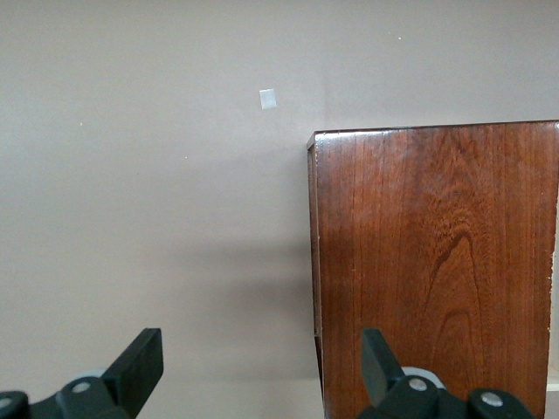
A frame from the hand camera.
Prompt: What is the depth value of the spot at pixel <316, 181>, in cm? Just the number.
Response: 36.1

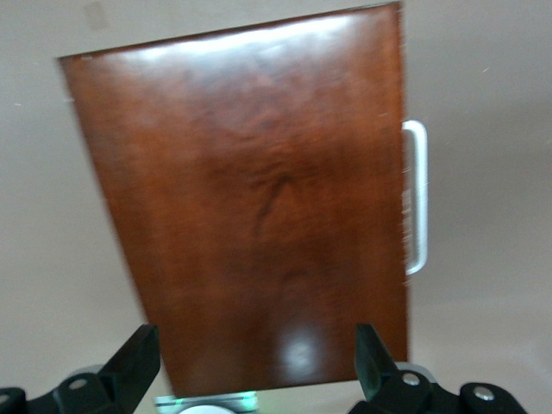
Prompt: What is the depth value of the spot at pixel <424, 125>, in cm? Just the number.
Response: 46.3

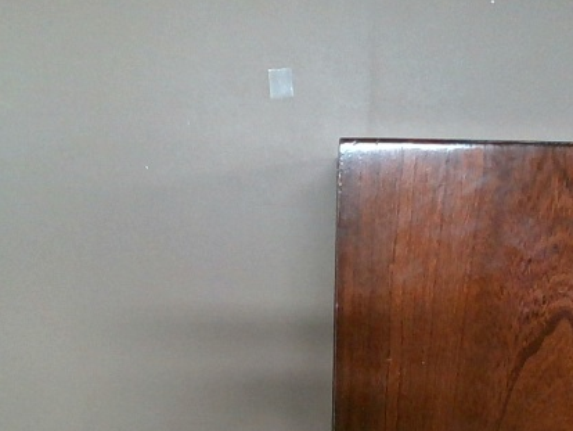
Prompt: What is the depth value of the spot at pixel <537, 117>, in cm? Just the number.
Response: 55.2

